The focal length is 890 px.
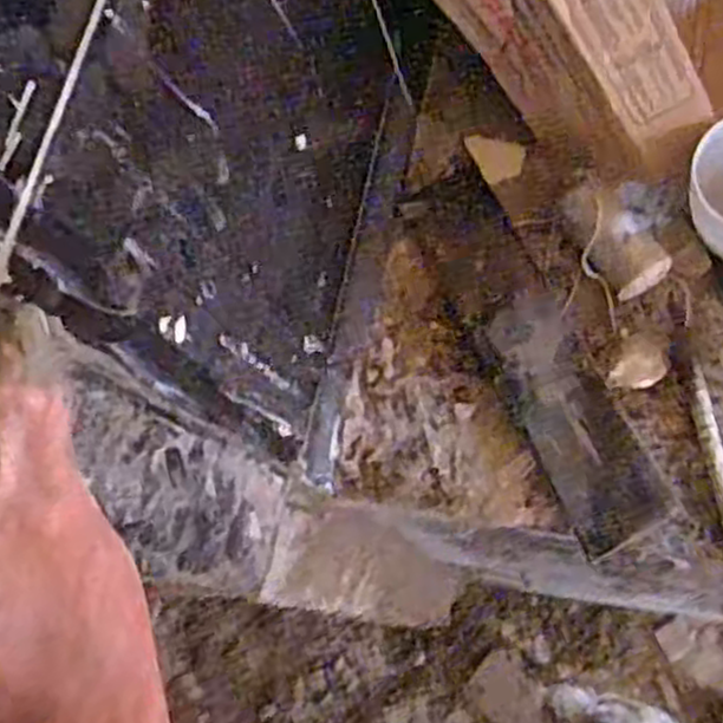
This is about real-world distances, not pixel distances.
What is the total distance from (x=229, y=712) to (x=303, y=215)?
1.06m

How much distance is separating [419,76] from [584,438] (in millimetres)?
307

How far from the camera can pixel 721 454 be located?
582 mm

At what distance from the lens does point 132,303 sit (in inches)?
14.24

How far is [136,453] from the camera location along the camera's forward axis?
0.38 m

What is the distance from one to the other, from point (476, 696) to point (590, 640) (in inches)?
7.16

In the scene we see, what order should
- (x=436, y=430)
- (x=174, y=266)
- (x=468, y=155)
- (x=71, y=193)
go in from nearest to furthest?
(x=71, y=193)
(x=174, y=266)
(x=436, y=430)
(x=468, y=155)

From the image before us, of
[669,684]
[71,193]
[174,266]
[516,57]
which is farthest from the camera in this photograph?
[669,684]

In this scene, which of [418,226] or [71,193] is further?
[418,226]

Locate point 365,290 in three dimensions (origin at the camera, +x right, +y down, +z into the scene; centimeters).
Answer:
(0.7, -5.4, 66.5)

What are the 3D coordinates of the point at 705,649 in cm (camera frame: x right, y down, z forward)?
(47.7, 39.5, 119.5)

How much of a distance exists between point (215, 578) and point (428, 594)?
35.30 inches

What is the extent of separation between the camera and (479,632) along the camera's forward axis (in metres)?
1.32

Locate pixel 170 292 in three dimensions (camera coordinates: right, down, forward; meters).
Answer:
(-0.077, -0.030, 0.390)

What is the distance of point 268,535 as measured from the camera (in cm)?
54.5

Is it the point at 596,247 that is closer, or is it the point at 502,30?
the point at 502,30

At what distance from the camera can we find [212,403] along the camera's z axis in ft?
1.44

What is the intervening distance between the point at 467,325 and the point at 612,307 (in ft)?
0.35

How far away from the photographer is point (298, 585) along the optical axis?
0.67 m

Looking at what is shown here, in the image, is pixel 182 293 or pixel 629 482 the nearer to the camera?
pixel 182 293

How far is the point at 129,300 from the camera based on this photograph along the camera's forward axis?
1.181 ft

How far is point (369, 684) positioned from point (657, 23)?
106.6 centimetres

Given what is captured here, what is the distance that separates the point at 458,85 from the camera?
2.238ft
